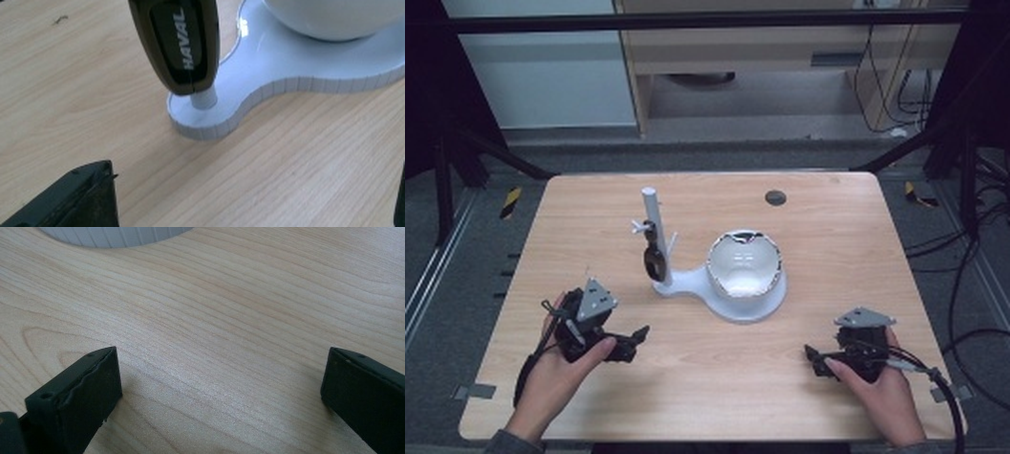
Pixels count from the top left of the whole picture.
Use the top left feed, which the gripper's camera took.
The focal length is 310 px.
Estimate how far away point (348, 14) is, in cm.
20.7
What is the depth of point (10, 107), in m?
0.276
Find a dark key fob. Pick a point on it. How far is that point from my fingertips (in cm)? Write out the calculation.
Where the fingertips would meet: at (247, 175), depth ≈ 11.4 cm
Dark key fob: at (174, 33), depth ≈ 15.6 cm
Ahead = object depth - fingertip depth = 15.6 - 11.4 = 4.2 cm
Right of the fingertips ≈ -3.4 cm
Down from the fingertips ≈ -6.9 cm
Distance = sqrt(ahead^2 + right^2 + down^2) = sqrt(4.2^2 + (-3.4)^2 + (-6.9)^2) = 8.8 cm
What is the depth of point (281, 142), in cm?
22.3
